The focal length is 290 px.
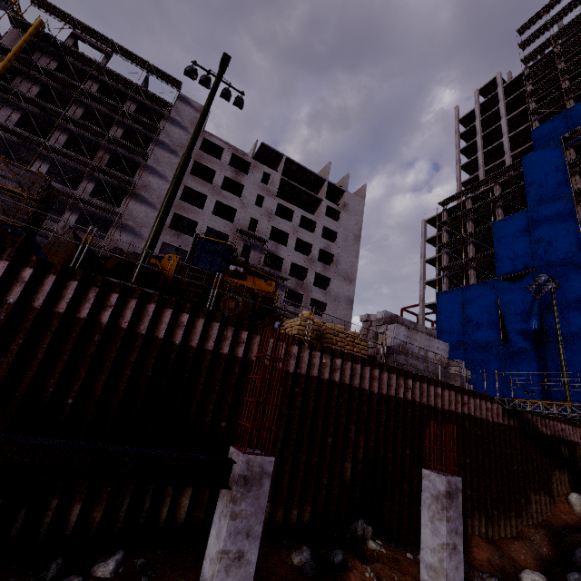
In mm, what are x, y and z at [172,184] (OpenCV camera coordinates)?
(-4298, -3837, 10539)

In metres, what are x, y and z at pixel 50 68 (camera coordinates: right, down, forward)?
(-24.41, -22.56, 29.53)

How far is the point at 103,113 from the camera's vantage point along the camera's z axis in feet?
107

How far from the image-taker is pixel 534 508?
15.1m

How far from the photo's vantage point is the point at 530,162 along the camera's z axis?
36094 mm

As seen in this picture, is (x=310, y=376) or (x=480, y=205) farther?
(x=480, y=205)

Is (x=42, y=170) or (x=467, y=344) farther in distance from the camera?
(x=467, y=344)

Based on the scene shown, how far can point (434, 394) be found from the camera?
13.7 m

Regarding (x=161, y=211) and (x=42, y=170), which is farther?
(x=42, y=170)

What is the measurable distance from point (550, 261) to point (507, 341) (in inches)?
379

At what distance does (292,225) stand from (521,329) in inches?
1173

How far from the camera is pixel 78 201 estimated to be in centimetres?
2898

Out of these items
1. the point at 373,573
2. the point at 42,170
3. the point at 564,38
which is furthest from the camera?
the point at 564,38

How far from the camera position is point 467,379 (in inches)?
632

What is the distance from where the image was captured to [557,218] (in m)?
31.4

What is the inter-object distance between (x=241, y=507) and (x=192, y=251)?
36.0 feet

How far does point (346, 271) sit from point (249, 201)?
17759 millimetres

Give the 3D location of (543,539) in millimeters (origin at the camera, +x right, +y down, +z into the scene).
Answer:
(11946, 11775, 13727)

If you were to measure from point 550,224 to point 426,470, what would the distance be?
37.2m

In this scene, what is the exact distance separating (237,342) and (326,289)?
3567cm

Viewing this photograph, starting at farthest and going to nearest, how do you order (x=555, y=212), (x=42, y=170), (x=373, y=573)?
1. (x=555, y=212)
2. (x=42, y=170)
3. (x=373, y=573)

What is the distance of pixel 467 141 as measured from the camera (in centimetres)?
5750

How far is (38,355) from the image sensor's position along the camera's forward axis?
711 centimetres
